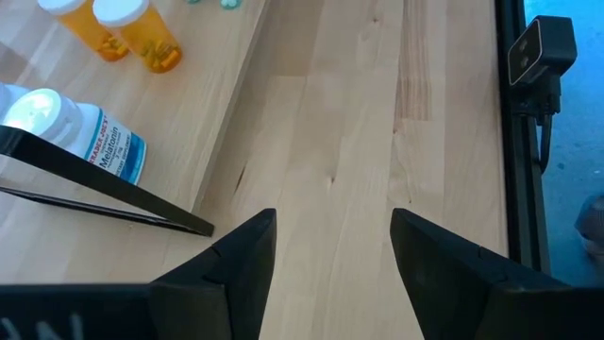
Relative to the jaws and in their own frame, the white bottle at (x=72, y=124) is sixteen centimetres to the left, two centimetres up and ten centimetres forward.
